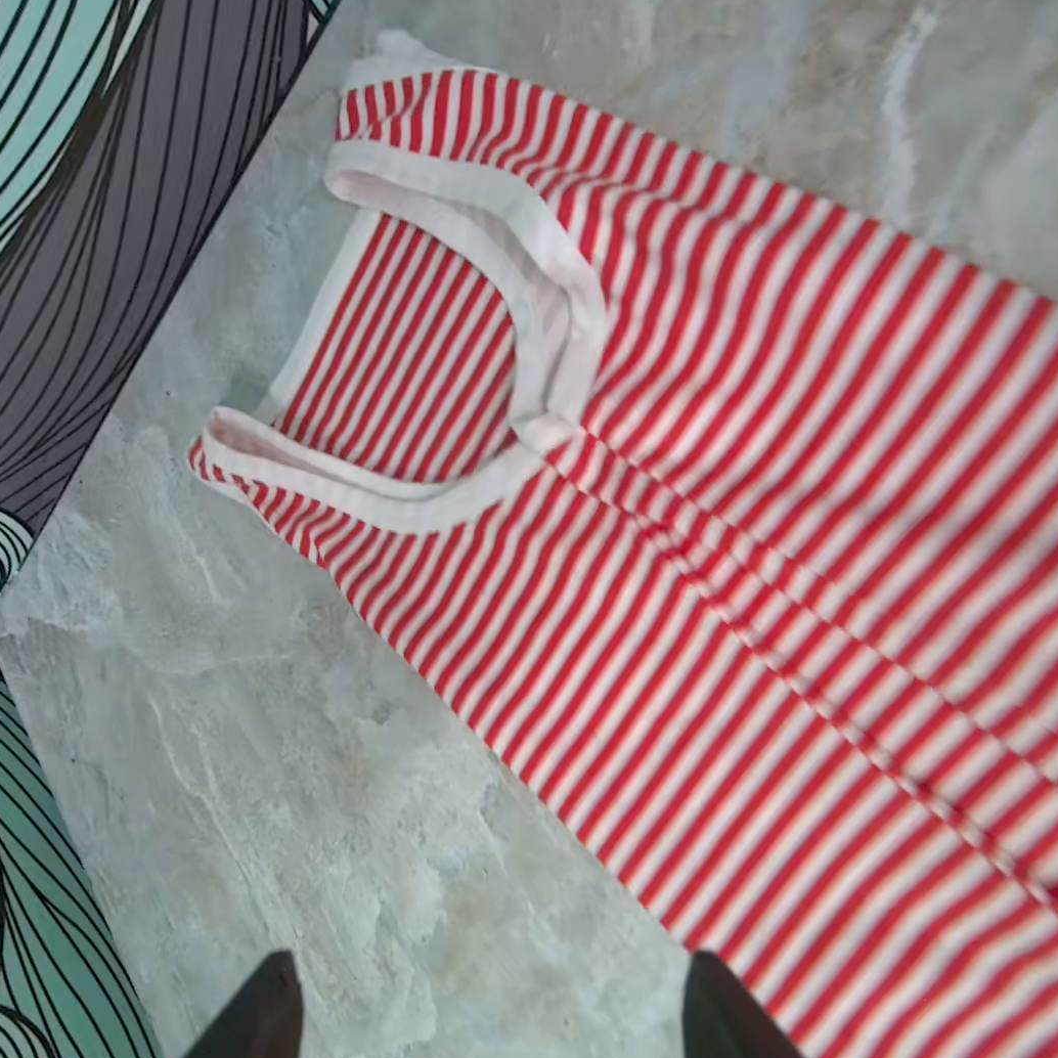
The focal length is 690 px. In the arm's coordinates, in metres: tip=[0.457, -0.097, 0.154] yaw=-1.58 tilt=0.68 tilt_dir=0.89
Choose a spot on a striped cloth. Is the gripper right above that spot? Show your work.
Striped cloth: pixel (979, 659)
Going straight down, the gripper lands at: (740, 725)
Gap right in the image ≈ 0.064 m
Gap up in the image ≈ 0.026 m
Image right, in the arm's axes = (cos(yaw), sin(yaw)) = (cos(-1.58), sin(-1.58)) = (-0.009, -1.000)
Image up, in the arm's axes = (-sin(yaw), cos(yaw)) = (1.000, -0.009)
Move = gap right · image right + gap up · image up = 0.064 · (-0.009, -1.000) + 0.026 · (1.000, -0.009) = (0.025, -0.064) m
Goal = tip + move = (0.457, -0.097) + (0.025, -0.064) = (0.482, -0.161) m
Length of the move = √(0.025² + (-0.064)²) = 0.069 m
Lined up (within 0.02 m)? 0.069 ≥ 0.02, so no
